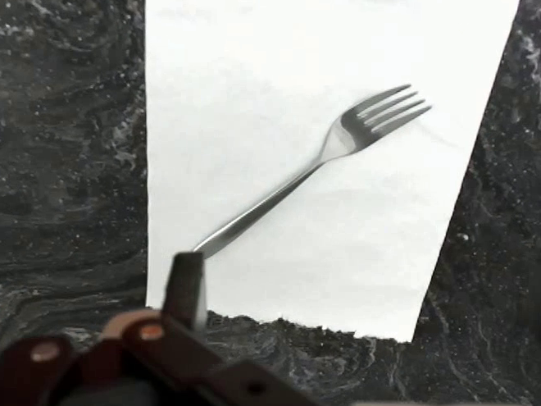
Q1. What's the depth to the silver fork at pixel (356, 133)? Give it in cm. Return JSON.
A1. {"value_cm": 35.8}

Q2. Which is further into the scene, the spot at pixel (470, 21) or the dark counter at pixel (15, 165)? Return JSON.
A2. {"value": "dark counter at pixel (15, 165)"}

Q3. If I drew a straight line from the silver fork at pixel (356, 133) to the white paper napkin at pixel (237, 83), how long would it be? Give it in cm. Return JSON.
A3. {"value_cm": 7.6}

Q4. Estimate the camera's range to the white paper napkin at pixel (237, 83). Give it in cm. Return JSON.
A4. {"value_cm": 35.2}

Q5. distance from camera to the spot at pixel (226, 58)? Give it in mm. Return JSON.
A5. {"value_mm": 344}

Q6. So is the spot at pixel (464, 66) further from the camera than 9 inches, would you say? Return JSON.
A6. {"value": true}

